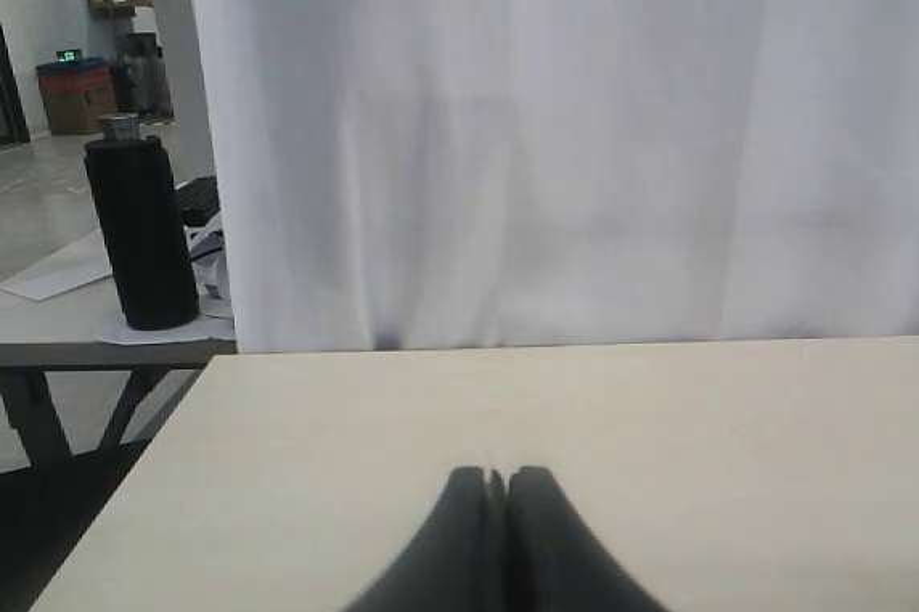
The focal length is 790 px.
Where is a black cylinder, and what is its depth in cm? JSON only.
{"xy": [130, 169], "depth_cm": 69.1}
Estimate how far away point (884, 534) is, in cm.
45.8
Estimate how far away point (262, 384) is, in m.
0.635
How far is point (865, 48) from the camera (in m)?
0.588
